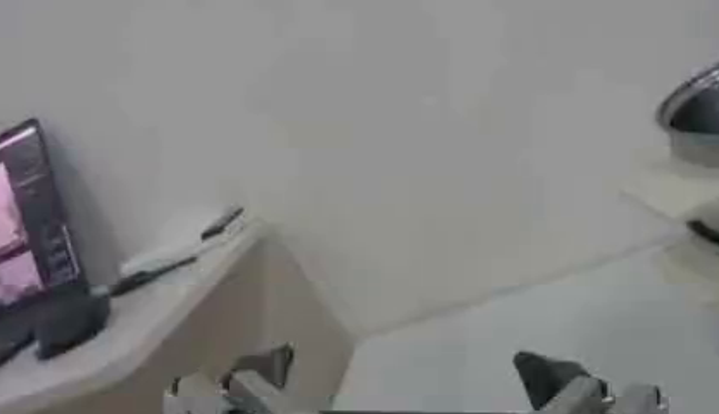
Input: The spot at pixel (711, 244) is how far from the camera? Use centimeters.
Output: 35.1 cm or so.
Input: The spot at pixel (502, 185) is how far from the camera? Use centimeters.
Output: 70.2 cm or so.
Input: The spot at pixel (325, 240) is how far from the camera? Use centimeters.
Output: 76.8 cm or so.
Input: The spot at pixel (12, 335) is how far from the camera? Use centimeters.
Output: 67.3 cm or so.
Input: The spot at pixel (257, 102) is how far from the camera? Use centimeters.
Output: 72.7 cm or so.
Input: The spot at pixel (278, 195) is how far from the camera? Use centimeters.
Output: 76.0 cm or so.
